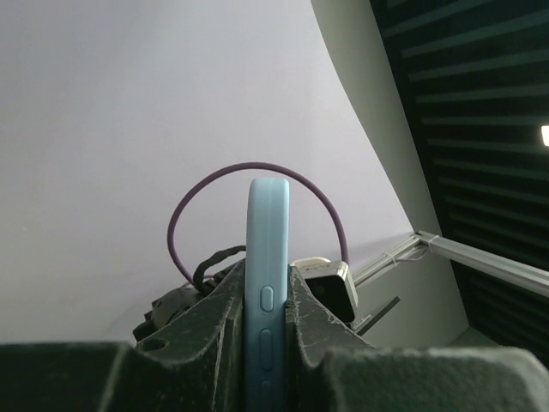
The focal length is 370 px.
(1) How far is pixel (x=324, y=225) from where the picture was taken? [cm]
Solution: Around 88 centimetres
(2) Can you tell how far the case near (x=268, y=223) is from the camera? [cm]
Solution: Around 11 centimetres
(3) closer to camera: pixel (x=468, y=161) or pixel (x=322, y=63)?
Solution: Pixel (x=322, y=63)
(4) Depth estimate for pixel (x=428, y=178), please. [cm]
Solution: Around 278 centimetres
